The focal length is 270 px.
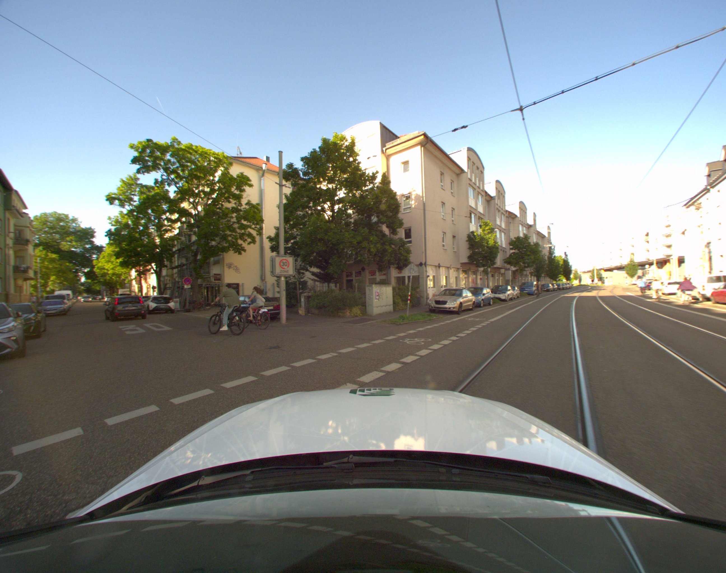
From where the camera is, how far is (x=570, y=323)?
996 cm

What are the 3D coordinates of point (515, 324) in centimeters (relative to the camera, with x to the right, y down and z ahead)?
(550, 145, 1015)

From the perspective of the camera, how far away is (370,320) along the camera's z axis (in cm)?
1269

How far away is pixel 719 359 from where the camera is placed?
505cm

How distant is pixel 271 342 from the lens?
26.2 ft

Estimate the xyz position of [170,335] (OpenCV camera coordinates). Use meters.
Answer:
(-7.45, 1.87, 10.23)

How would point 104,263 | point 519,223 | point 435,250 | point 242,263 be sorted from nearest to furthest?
point 435,250
point 242,263
point 519,223
point 104,263

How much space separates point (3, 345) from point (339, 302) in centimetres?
1048

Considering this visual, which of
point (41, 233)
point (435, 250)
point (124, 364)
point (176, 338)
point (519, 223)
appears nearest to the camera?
point (124, 364)

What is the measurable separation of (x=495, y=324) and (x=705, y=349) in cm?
511

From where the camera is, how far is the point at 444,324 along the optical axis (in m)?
10.8

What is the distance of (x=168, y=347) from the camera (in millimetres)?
7623

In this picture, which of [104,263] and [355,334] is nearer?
[355,334]

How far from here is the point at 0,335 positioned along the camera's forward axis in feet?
21.9

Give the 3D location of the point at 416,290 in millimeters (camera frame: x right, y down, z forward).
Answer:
(3599, 407, 20183)

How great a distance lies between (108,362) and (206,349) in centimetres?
193

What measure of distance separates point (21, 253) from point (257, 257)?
32.5m

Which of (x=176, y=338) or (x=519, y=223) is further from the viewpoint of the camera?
(x=519, y=223)

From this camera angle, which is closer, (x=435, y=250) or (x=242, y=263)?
(x=435, y=250)

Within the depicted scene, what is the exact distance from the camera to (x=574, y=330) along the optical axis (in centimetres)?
870

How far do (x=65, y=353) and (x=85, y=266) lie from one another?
10378cm

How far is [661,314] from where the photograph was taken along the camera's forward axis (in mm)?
11865

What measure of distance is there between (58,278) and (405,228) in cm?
7390
